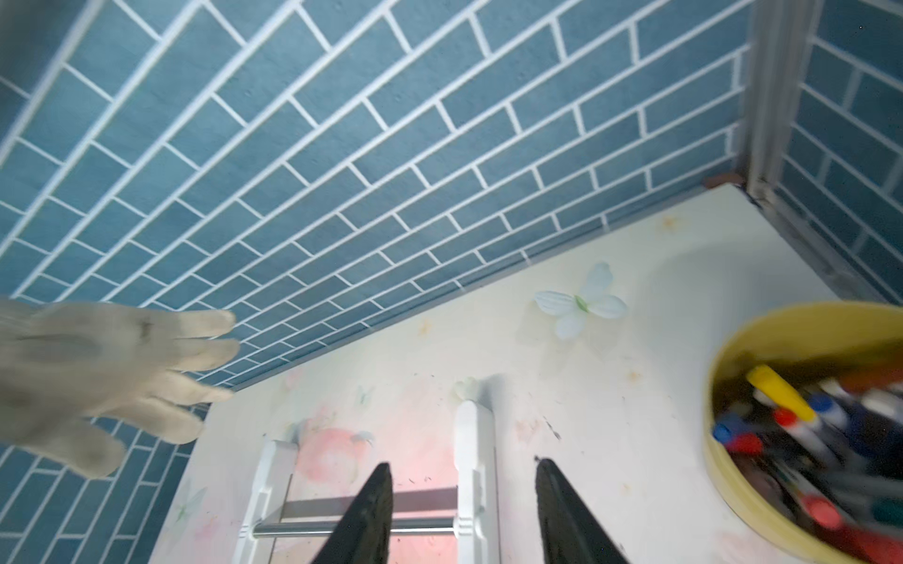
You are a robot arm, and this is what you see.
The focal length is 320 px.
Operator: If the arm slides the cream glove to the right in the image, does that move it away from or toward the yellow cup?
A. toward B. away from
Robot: A
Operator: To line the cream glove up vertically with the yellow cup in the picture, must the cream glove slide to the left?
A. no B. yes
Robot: A
